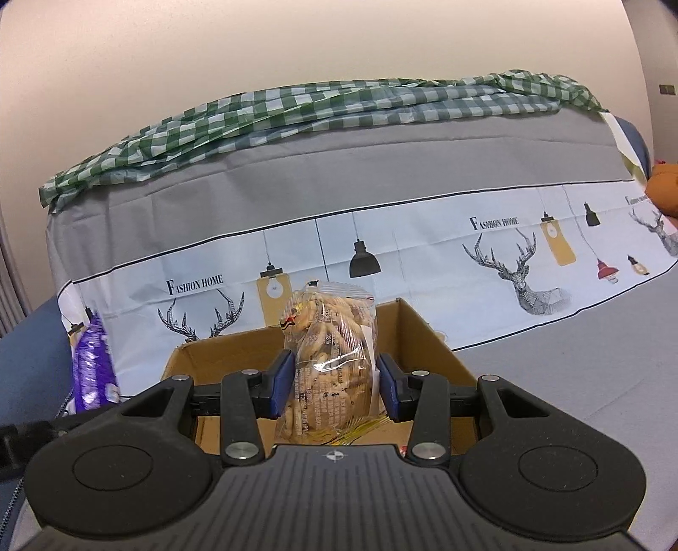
### The surface at (x=378, y=167) — depth?
A: 118 centimetres B: 242 centimetres C: 494 centimetres D: 58 centimetres
D

### How far off is the surface at (x=432, y=96) from whoever took this picture?
A: 58 centimetres B: 28 centimetres C: 253 centimetres D: 121 centimetres
A

### Compare the depth of the surface at (x=393, y=378) and the surface at (x=571, y=100); which is closer to the camera?
A: the surface at (x=571, y=100) B: the surface at (x=393, y=378)
B

### Give me the direct distance from the surface at (x=370, y=403) to the surface at (x=432, y=96).
A: 129 centimetres B: 67 centimetres
B

### Compute the depth of the surface at (x=370, y=403) in camera coordinates.
A: 6 centimetres B: 12 centimetres
B

### So how far away from us is the surface at (x=445, y=274) in this picture?
A: 57 centimetres B: 29 centimetres
A

### How far is it from the surface at (x=445, y=274) over to the surface at (x=254, y=342)?
A: 38 centimetres B: 79 centimetres
A

### What distance separates the surface at (x=393, y=378) from the surface at (x=571, y=100)?
A: 174 centimetres B: 103 centimetres
B

